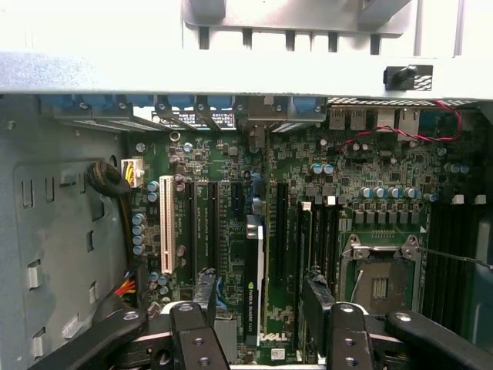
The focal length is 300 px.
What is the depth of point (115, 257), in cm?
25.7
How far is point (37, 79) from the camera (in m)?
0.116
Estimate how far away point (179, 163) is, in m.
0.270
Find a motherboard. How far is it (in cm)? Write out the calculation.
Position in the image: (320, 200)
Edges: (134, 247), (429, 229)
Span in pixels = √((429 − 134)² + (247 − 229)²) = 296 px
Physical span ≈ 27.2 cm
Depth = focal length × physical span ÷ span in pixels = 300 × 27.2 ÷ 296 = 27.6 cm
